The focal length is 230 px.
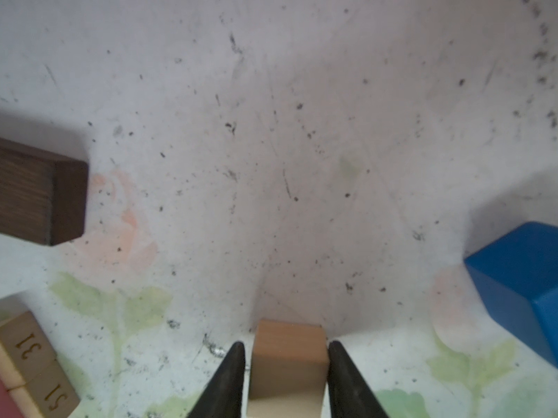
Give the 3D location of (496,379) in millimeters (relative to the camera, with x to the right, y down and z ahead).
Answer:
(102, 74, 103)

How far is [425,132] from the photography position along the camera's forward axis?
0.289ft

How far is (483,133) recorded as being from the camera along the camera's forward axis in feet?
0.285

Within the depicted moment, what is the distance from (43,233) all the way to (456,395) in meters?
0.185

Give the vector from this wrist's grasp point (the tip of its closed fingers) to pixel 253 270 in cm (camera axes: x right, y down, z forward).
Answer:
(-1.3, -3.0, 0.8)

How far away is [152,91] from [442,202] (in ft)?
0.388

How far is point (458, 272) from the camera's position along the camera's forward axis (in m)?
0.096

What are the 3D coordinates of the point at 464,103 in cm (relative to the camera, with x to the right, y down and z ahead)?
(6.8, -3.6, 8.6)

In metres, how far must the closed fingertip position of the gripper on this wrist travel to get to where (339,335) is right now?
0.028

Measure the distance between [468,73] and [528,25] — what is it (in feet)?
0.073

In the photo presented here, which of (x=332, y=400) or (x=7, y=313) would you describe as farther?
(x=7, y=313)

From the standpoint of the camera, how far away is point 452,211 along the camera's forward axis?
92mm

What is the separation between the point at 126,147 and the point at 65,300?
72 mm

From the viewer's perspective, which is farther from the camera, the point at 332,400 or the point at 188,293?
the point at 188,293

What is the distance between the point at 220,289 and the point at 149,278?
3.1 cm

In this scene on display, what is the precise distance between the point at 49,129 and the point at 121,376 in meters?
0.106

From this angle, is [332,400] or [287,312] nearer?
[332,400]

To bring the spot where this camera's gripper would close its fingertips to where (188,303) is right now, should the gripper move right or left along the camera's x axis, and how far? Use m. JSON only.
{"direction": "left", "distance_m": 0.042}

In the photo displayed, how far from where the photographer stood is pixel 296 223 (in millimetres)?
96

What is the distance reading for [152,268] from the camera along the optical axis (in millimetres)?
102

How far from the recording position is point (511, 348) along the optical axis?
10.0 centimetres

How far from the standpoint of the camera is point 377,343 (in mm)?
102

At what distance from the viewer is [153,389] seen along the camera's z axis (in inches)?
4.41

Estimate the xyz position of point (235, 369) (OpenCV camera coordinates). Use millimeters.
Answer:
(-14, 49, 74)

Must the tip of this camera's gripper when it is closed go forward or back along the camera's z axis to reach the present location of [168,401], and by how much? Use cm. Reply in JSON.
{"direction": "forward", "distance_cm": 2.1}
